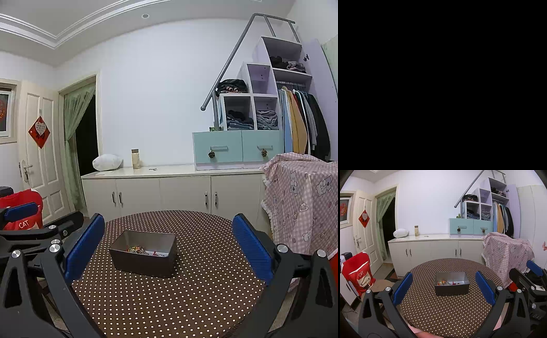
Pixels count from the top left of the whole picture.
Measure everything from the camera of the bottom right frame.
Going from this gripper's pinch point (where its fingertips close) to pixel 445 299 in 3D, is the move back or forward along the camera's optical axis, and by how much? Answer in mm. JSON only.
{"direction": "forward", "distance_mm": 154}

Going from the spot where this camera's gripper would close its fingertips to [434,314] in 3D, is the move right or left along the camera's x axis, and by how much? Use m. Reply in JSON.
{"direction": "left", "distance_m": 0.033}

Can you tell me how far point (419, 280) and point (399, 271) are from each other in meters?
1.153

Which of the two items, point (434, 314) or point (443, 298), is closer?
point (434, 314)

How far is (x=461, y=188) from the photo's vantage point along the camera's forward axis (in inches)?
48.06

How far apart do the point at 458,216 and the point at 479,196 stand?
52.7cm

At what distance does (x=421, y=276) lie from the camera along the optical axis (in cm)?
42.9

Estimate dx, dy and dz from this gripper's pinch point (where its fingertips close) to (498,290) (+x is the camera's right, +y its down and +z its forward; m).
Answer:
(0.057, 0.008, -0.070)

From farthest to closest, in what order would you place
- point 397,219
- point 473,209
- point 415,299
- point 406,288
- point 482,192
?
point 397,219, point 473,209, point 482,192, point 415,299, point 406,288

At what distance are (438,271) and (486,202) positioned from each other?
1460 millimetres

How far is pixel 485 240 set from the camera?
1.086 m

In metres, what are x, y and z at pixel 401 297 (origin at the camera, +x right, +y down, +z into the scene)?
(-0.049, 0.055, 0.070)

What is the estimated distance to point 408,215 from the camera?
1410 mm

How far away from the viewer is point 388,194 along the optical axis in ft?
4.300

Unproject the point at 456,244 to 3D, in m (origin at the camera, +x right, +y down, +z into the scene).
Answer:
(0.169, -0.068, 1.130)

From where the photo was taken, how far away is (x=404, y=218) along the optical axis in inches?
56.11

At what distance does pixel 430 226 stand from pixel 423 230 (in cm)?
14.6

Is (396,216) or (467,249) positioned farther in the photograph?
(396,216)

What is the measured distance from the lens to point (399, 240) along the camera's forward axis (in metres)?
1.163

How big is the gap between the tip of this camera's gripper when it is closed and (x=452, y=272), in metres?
0.249

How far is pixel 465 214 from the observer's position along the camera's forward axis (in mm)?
1103

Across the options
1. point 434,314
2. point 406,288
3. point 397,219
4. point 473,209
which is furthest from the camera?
point 397,219

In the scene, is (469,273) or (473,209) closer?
(469,273)

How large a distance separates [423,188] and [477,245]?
4.887 ft

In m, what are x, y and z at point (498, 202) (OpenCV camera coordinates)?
(1.110, -0.951, 1.119)

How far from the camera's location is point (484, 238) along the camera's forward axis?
1094 mm

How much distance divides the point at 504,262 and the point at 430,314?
2.843 ft
